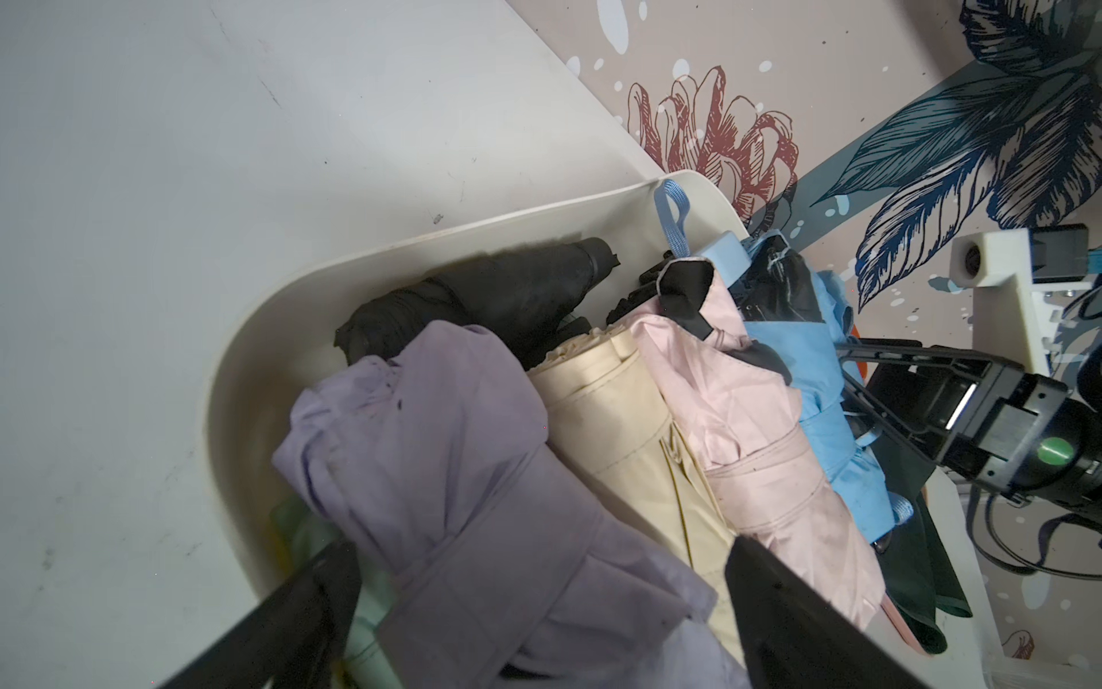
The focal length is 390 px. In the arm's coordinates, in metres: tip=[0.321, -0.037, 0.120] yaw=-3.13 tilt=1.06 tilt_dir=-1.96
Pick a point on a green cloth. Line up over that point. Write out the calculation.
Green cloth: at (304, 532)
Where the gripper would land: (522, 554)
Error right in the image ~ -0.047 m
Error up in the image ~ 0.006 m
Image right, in the arm's axes = (cos(yaw), sin(yaw)) = (cos(-3.13), sin(-3.13)) = (-1.000, -0.012)
Image up, in the arm's axes = (-sin(yaw), cos(yaw)) = (0.012, -1.000)
Move = error right * image right + error up * image up = -0.047 * (-1.000, -0.012) + 0.006 * (0.012, -1.000) = (0.047, -0.005) m
Goal = tip + move = (0.321, -0.037) + (0.047, -0.005) = (0.368, -0.042) m
Distance to move = sqrt(0.047**2 + (-0.005)**2) = 0.047 m
Lined up before the move (within 0.02 m)? 0.047 >= 0.02, so no
